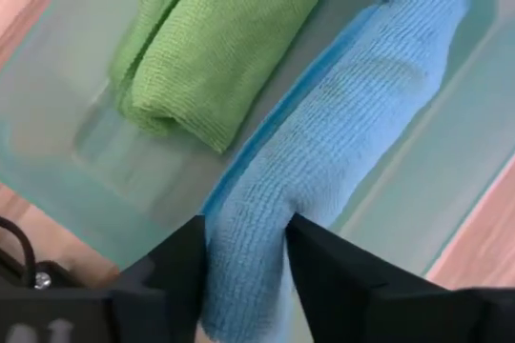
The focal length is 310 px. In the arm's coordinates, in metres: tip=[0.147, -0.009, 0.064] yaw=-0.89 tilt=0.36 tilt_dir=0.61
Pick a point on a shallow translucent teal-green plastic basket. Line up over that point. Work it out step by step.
Shallow translucent teal-green plastic basket: pixel (41, 143)
Where the gripper would land: (243, 228)
Gap right in the picture ≈ -0.109 m
Gap up in the picture ≈ 0.040 m
Picture right, in the arm's axes = (cos(yaw), sin(yaw)) = (cos(-0.89), sin(-0.89)) = (0.629, -0.777)
Picture up, in the arm's axes = (-sin(yaw), cos(yaw)) = (0.777, 0.629)
Move = gap right * picture right + gap up * picture up = -0.109 * (0.629, -0.777) + 0.040 * (0.777, 0.629) = (-0.037, 0.110) m
Target = tip + move = (0.147, -0.009) + (-0.037, 0.110) = (0.110, 0.101) m
Length of the move = sqrt((-0.037)^2 + 0.110^2) = 0.116 m
Lined up to begin with (within 0.02 m)? 0.116 >= 0.02, so no
